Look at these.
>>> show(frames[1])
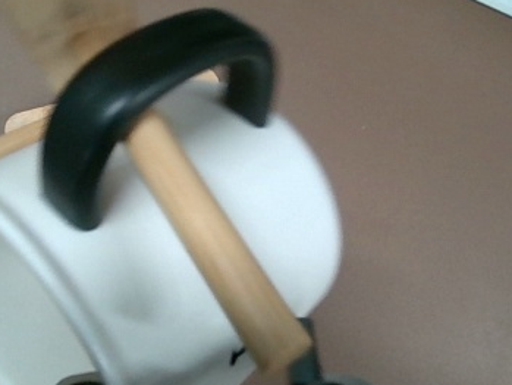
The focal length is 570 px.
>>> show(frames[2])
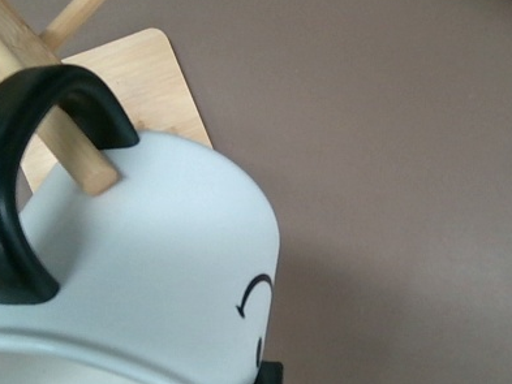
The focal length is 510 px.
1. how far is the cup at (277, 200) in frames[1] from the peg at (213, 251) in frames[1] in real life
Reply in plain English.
Estimated: 1.5 inches.
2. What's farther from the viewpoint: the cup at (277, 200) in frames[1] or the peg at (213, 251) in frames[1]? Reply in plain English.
The cup is the farther one.
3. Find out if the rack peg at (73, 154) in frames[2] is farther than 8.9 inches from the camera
No
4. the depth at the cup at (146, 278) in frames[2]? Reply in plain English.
Roughly 4.9 inches.
